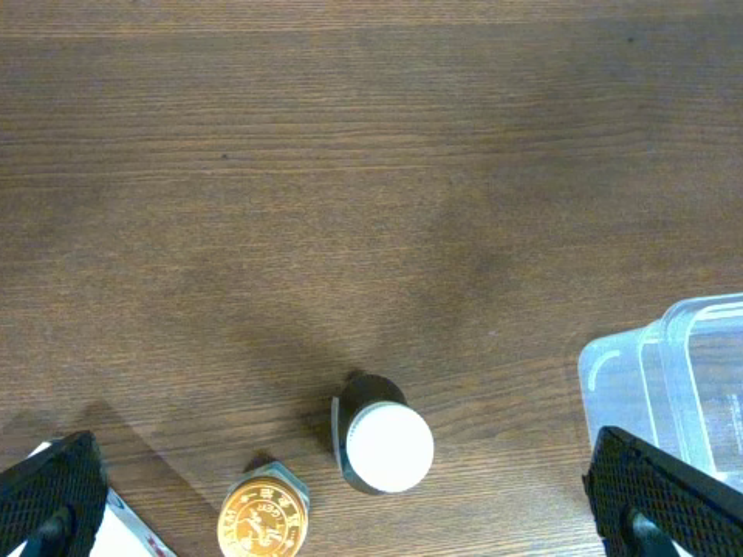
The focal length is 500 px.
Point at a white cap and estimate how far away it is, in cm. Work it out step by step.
Pixel: (389, 435)
Edges: (390, 403), (390, 492)
Size in the image = 492 − 403 = 89 px
Actual size ≈ 3.1 cm
Depth = focal length × actual size ÷ size in the image = 500 × 3.1 ÷ 89 = 17.4 cm
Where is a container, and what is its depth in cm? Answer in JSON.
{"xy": [719, 381], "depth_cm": 30.5}
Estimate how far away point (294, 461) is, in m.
0.28
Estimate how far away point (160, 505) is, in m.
0.27
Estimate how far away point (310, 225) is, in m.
0.31
